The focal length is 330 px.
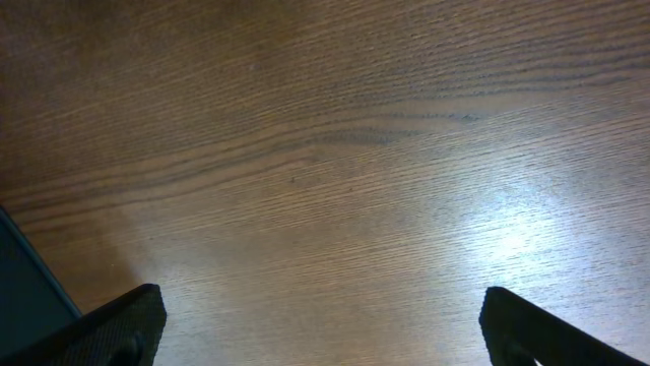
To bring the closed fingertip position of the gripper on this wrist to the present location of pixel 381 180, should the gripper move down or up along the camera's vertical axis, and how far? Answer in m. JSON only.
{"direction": "up", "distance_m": 0.036}

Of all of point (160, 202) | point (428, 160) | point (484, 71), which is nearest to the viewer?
point (484, 71)

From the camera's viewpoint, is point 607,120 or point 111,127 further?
point 111,127

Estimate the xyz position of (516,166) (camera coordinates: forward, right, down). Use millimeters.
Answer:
(196, 116, -9)

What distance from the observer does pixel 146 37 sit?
0.183m

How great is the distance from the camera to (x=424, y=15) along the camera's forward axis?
0.554 ft

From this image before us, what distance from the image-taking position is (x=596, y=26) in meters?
0.165

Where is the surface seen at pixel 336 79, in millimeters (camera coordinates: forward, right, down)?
(185, 8, -57)

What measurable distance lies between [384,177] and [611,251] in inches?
6.27

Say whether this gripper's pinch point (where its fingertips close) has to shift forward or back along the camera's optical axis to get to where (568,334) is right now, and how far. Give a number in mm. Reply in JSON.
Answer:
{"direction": "back", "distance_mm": 30}

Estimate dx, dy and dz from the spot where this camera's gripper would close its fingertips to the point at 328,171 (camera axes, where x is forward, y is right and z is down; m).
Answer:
(0.112, 0.004, -0.041)

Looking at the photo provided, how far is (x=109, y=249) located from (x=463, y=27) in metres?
0.277

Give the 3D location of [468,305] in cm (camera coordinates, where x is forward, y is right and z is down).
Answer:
(24.0, 10.8, 9.1)

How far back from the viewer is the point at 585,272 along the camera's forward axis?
0.729 ft

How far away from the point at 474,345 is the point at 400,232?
4.74 inches

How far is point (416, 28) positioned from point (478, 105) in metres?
0.055

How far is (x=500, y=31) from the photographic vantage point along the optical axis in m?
0.169

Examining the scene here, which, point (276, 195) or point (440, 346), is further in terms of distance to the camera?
point (440, 346)

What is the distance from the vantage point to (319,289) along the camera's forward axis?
0.245 m

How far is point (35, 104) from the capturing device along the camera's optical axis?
203 millimetres

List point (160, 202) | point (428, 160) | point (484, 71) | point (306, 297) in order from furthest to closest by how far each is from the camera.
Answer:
point (306, 297) > point (160, 202) > point (428, 160) > point (484, 71)

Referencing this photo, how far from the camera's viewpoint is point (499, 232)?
21.5 cm

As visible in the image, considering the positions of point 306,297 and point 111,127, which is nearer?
point 111,127

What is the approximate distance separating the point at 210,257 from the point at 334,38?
17.1 centimetres

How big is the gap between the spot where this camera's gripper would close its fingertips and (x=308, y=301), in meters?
0.165

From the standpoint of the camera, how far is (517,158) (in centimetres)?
19.4

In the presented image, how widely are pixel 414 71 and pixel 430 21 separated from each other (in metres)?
0.025
